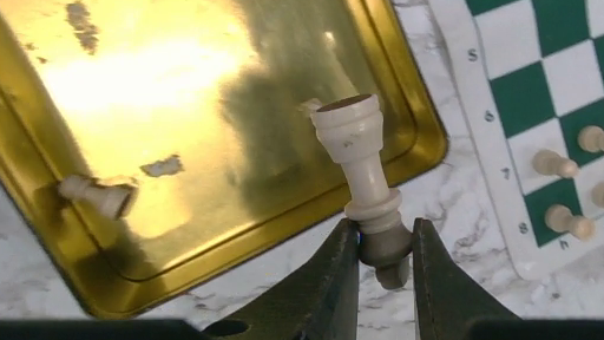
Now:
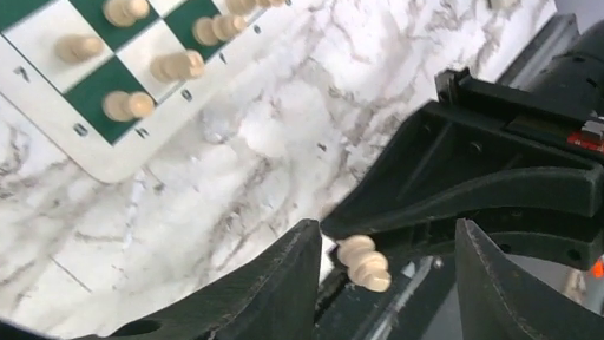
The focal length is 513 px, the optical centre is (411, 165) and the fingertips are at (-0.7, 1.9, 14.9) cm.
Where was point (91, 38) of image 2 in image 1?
[561, 156]
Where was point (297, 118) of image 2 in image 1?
out of view
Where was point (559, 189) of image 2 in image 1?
out of view
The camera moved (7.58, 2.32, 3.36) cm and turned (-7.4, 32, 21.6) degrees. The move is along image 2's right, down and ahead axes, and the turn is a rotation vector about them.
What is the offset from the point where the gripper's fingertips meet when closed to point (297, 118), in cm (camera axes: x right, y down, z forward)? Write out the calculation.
Same point in image 1: out of view, so can't triangulate
Depth by eye ≈ 39.8 cm
Right of the camera = (x - centre x) * depth / focal length = (297 - 411) * 39.8 / 513 = -8.8 cm
Down from the camera = (y - centre y) * depth / focal length = (118 - 165) * 39.8 / 513 = -3.6 cm
Offset = (right, down, depth) - fingertips = (-8.8, -3.6, 39.8) - (-0.7, 1.9, 14.9) = (-8.1, -5.5, 24.9) cm
Between the fingers? no
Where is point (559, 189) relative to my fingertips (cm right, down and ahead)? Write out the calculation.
Same point in image 1: out of view, so can't triangulate
Depth by eye ≈ 21.0 cm
Right of the camera = (x - centre x) * depth / focal length = (559 - 411) * 21.0 / 513 = 6.1 cm
Down from the camera = (y - centre y) * depth / focal length = (189 - 165) * 21.0 / 513 = 1.0 cm
Offset = (right, down, depth) - fingertips = (6.1, 1.0, 21.0) - (-0.7, 1.9, 14.9) = (6.8, -0.9, 6.1) cm
Between the fingers? no
